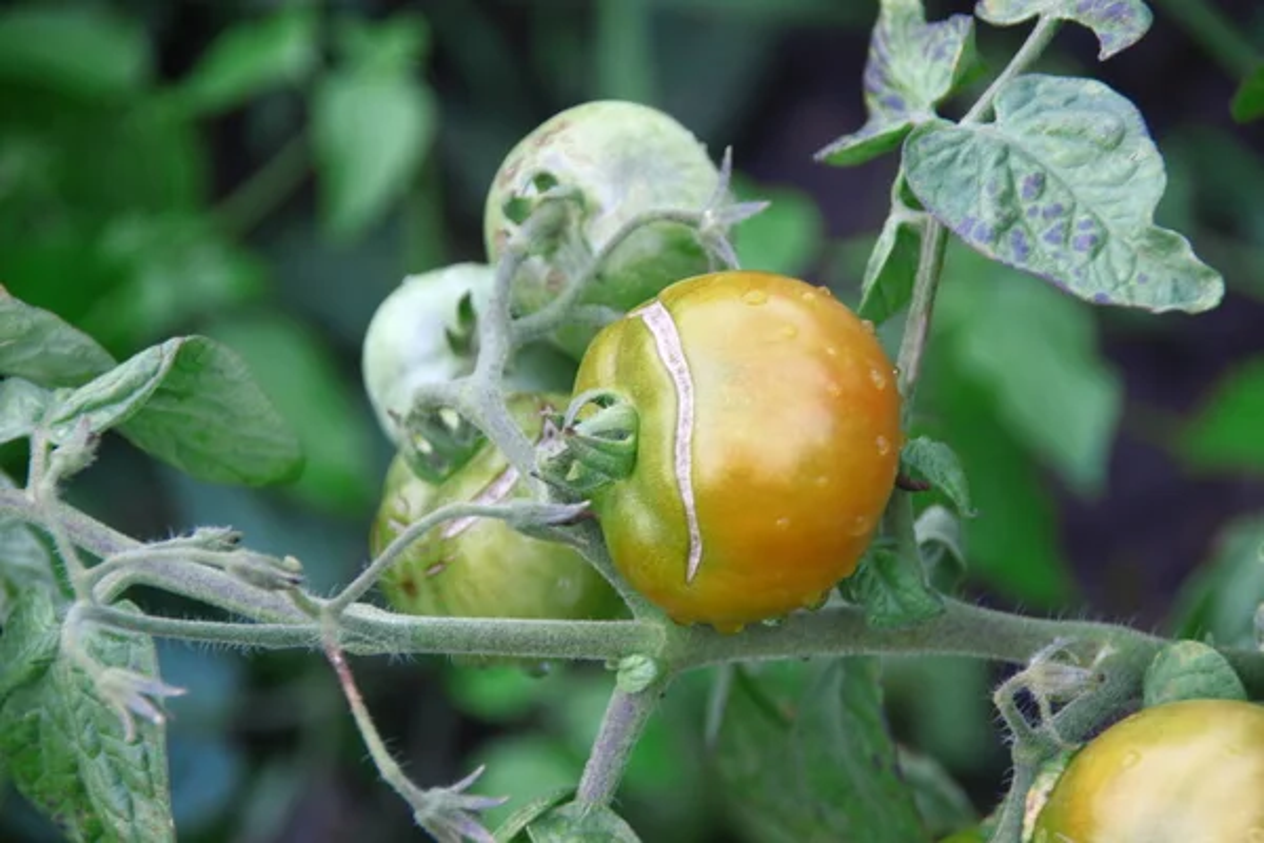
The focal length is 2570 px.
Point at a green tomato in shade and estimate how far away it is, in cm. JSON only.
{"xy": [605, 203], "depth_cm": 48.3}
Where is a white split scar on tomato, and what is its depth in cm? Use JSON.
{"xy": [683, 418], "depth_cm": 41.2}
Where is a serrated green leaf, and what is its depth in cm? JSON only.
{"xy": [1064, 194], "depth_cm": 43.3}
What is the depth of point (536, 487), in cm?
43.1
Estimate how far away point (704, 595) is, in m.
0.419
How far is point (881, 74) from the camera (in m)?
0.493
